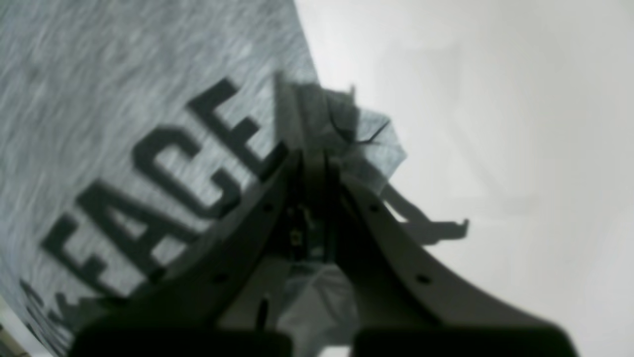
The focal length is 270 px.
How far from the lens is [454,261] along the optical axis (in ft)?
0.517

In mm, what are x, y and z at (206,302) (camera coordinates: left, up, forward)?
(21, -23, 51)

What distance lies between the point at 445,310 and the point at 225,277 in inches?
1.73

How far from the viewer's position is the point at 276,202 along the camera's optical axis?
87mm

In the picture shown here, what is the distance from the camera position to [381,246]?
0.067 metres

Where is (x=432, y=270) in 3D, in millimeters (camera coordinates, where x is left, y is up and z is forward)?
(-26, -20, 61)

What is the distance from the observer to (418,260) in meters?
0.064

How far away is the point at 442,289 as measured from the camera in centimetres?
5.5

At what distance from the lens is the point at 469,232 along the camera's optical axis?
0.152 m

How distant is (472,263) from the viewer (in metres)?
0.158

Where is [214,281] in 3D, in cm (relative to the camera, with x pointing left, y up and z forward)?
(2.2, -2.2, 5.7)

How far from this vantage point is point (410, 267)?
0.061 m

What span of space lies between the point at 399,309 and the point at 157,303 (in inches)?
1.90

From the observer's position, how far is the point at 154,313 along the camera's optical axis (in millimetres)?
48

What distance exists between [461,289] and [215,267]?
5.3 cm
